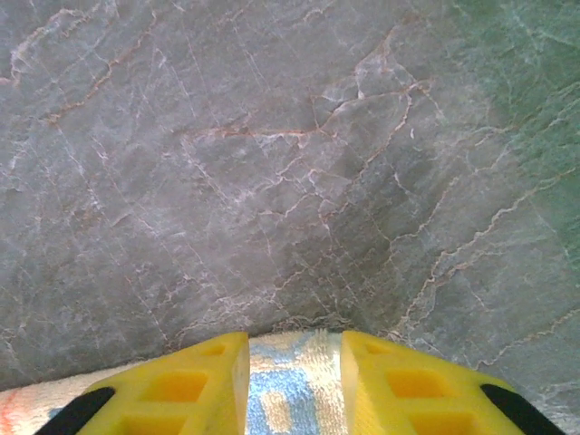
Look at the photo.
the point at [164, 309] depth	13.7 centimeters
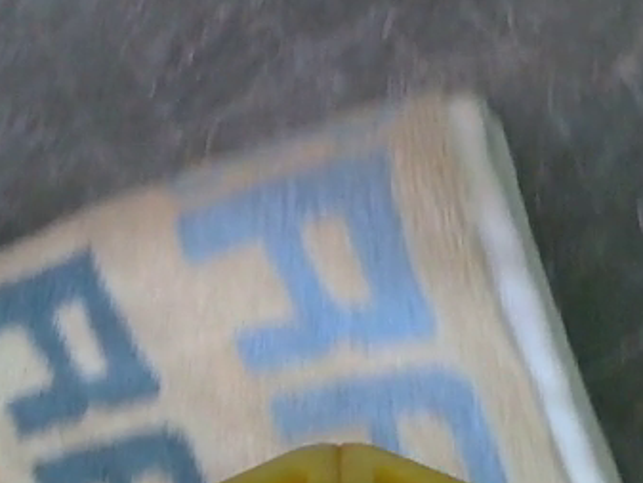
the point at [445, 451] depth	13.1 centimeters
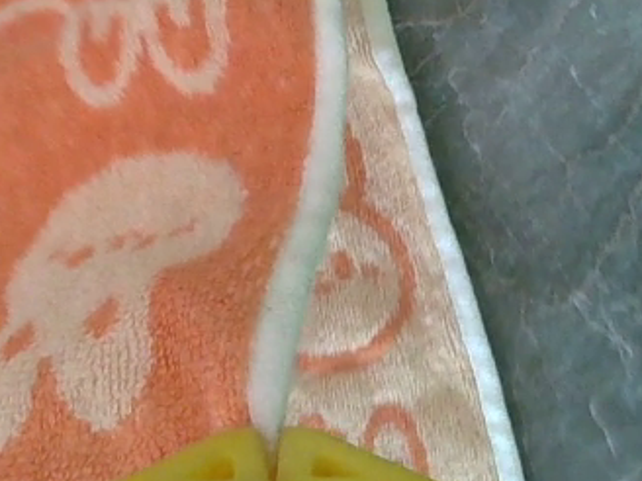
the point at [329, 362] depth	19.9 centimeters
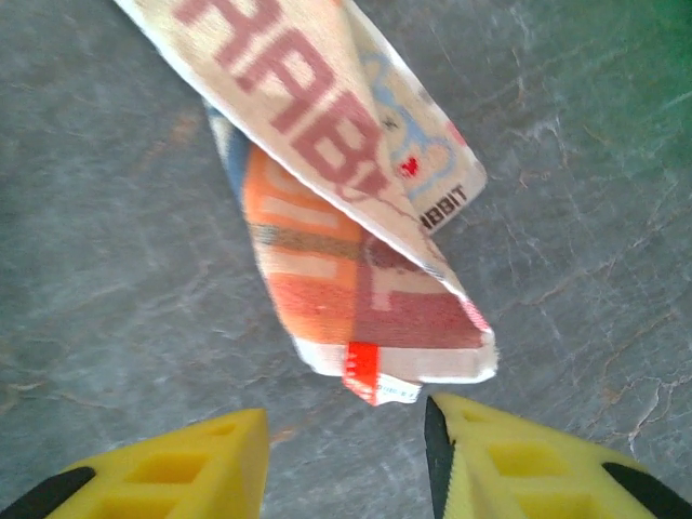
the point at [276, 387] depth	22.0 centimeters
